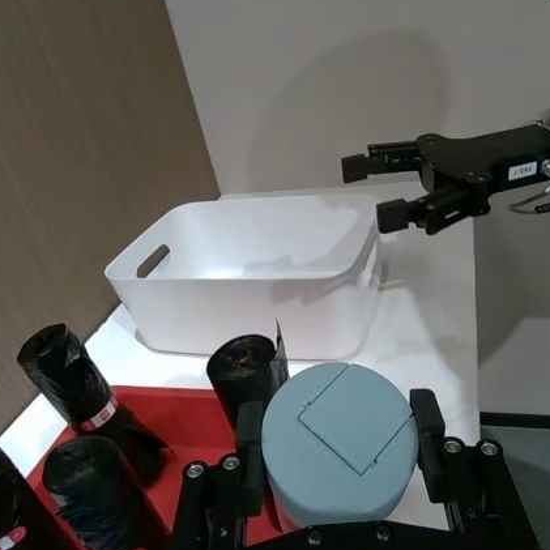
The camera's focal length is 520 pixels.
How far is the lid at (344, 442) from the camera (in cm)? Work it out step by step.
Real size ~ 4.9 cm
Opposite edges: (263, 449), (416, 436)
Size in pixels = sqrt((416 - 263)**2 + (449 - 436)**2) = 154 px
Depth = focal length * real size / size in pixels = 520 * 4.9 / 154 = 16.5 cm
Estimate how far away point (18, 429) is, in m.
0.559
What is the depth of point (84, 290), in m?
0.685
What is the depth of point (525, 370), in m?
1.161
